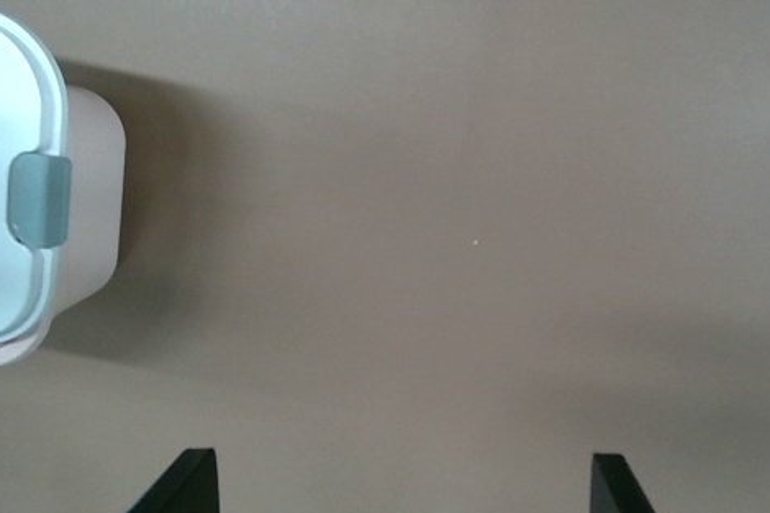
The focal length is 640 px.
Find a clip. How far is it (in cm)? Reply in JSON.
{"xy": [36, 199], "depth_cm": 42.8}
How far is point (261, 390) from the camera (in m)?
0.622
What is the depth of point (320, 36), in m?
0.555
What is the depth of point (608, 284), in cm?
57.8
